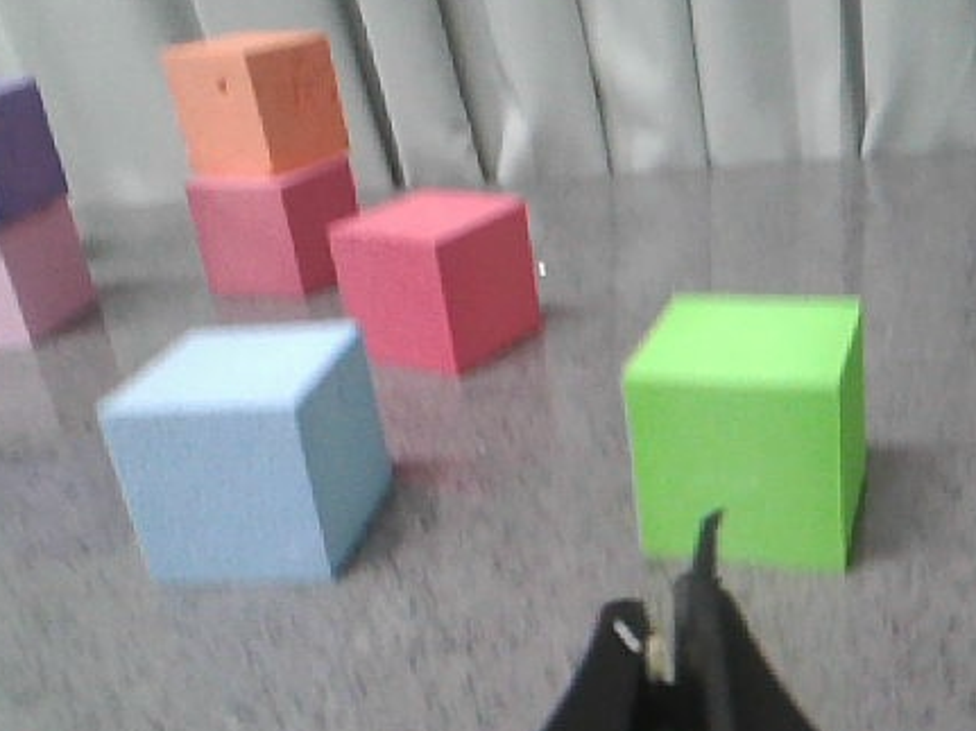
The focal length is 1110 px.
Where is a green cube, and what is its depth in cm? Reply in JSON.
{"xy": [743, 385], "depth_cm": 30.5}
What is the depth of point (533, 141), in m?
0.773
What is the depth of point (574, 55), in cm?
74.9
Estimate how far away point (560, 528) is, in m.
0.358
